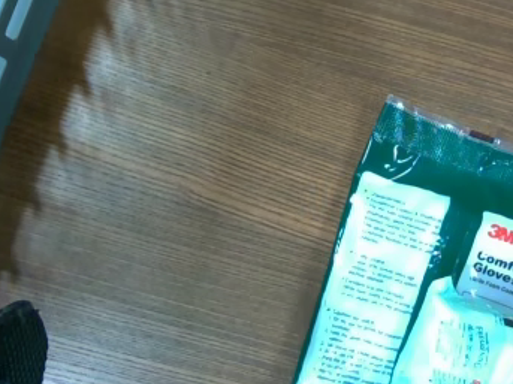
Prompt: Align with the green glove package: left or right? Answer in JSON.
Response: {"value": "right"}

Prompt: What's the along-axis gap between the gripper tips and the green glove package in centimeters? Answer in JSON.
Response: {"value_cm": 15.1}

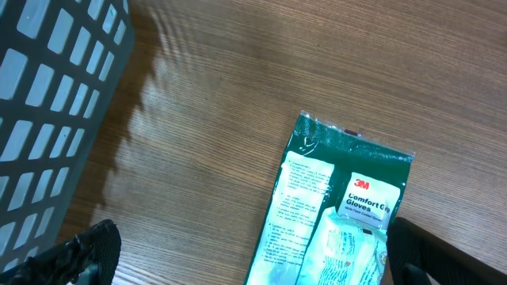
Prompt: Align with the packet located at column 341, row 183: left or right? Answer in JSON.
Response: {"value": "right"}

Prompt: What's the along-axis gap between the gripper tips and the packet located at column 341, row 183 in centimeters? Answer in JSON.
Response: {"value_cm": 15.4}

